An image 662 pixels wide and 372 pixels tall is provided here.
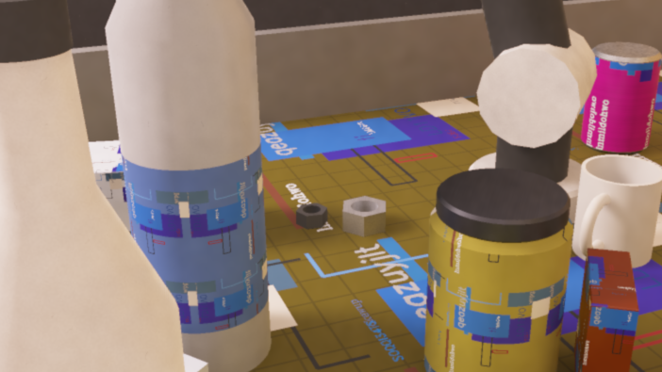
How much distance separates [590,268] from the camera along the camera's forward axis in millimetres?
531

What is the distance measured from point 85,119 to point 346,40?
321 mm

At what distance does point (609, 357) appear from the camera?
1.652ft

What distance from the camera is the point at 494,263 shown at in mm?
486

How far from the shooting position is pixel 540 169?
758 millimetres

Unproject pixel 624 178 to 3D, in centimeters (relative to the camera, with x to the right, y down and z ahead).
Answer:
(25.5, -0.7, 72.5)

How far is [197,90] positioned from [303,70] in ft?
1.80

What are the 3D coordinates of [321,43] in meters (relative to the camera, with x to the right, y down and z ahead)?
(-0.012, -0.172, 1.015)

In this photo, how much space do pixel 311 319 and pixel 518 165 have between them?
257 millimetres

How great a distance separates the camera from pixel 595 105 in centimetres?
91.4

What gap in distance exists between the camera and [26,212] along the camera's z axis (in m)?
0.26

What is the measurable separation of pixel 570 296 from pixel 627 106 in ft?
1.06

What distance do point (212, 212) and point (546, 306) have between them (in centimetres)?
21.0

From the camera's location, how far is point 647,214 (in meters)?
0.68

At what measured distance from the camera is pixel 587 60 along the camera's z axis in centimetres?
74.9

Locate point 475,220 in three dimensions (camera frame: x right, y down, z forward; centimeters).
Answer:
(8.4, 2.0, 48.4)

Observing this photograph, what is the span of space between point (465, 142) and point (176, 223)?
51.9 cm

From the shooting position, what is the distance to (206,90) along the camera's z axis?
48.3cm
